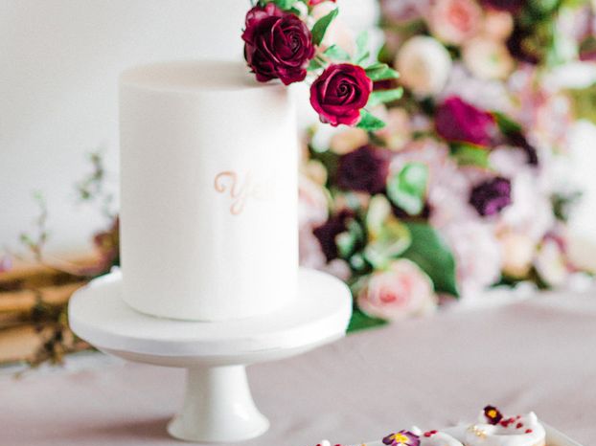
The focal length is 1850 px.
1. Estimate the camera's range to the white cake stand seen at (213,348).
Roughly 56.4 inches.
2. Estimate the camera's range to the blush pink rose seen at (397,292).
Roughly 74.2 inches.
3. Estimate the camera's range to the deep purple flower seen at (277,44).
Roughly 56.1 inches.
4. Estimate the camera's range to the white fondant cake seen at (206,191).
Roughly 56.5 inches.
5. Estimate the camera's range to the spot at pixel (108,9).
Roughly 68.5 inches.
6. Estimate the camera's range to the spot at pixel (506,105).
Roughly 75.6 inches.
